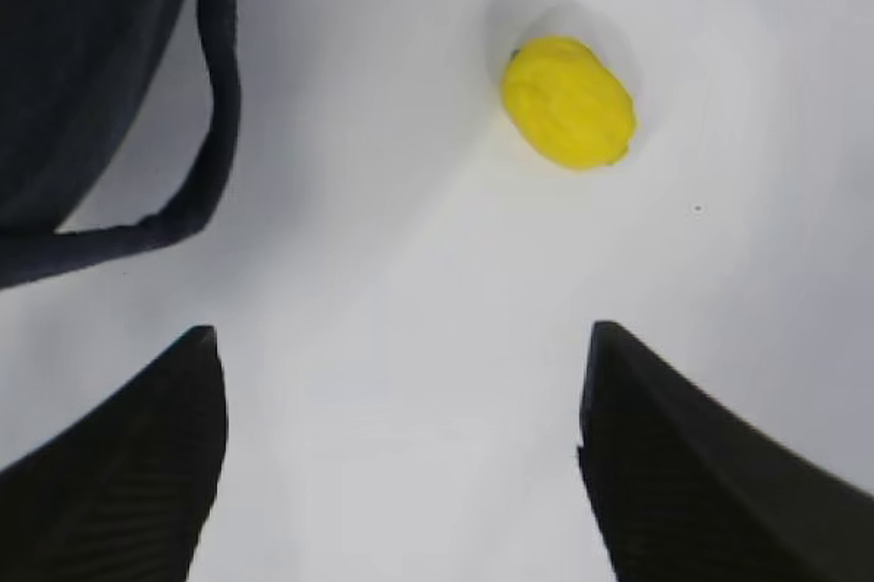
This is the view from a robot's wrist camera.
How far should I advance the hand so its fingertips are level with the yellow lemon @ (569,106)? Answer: around 201 mm
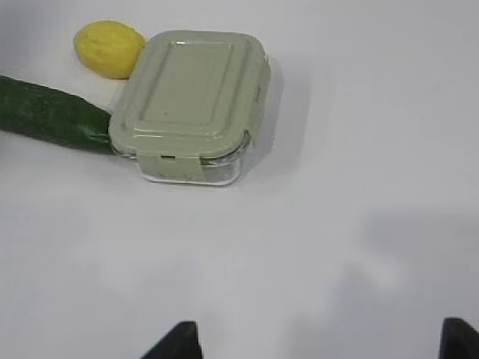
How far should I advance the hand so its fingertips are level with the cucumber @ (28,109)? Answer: around 352 mm
